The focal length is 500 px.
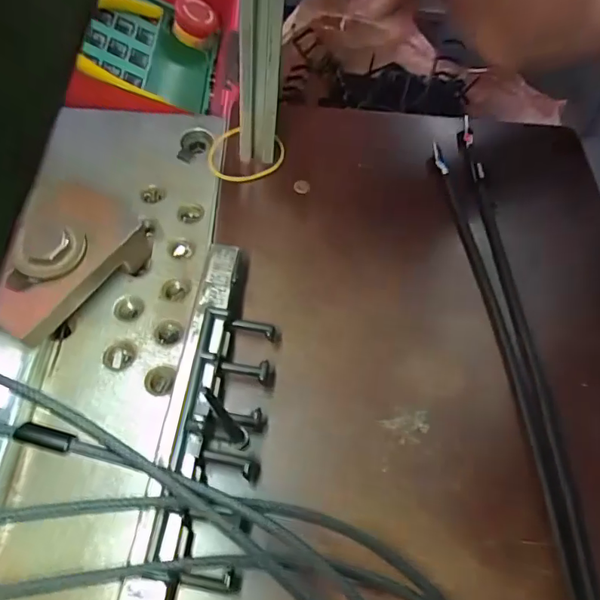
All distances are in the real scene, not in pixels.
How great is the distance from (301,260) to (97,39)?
0.259 m

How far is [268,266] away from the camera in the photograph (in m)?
0.282

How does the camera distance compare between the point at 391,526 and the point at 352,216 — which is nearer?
the point at 391,526

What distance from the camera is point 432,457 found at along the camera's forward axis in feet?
0.722

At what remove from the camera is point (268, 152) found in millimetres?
290

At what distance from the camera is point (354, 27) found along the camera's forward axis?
0.715 metres

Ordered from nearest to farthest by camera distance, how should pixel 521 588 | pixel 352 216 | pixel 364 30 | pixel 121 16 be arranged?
1. pixel 521 588
2. pixel 352 216
3. pixel 121 16
4. pixel 364 30

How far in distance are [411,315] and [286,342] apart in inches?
2.61

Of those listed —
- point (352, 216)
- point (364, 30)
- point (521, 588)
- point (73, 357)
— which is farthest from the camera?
point (364, 30)

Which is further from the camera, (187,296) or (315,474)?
(187,296)

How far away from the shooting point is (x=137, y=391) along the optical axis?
222mm

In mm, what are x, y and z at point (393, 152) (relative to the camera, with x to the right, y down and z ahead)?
(58, -92, 312)

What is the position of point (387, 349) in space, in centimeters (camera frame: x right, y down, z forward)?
(4.2, 2.4, 24.6)

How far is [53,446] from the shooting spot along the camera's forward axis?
0.543ft

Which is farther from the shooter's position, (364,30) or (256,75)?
(364,30)

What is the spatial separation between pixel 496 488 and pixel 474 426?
26 mm

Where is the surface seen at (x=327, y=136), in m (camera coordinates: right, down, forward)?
(0.016, -0.100, 0.303)

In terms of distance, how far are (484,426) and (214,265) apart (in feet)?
0.470

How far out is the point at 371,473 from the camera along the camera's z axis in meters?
0.214

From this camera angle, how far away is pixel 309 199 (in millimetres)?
288

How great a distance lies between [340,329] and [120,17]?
0.329m

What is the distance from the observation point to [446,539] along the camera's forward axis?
20.5cm

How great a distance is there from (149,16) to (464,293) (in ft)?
1.162
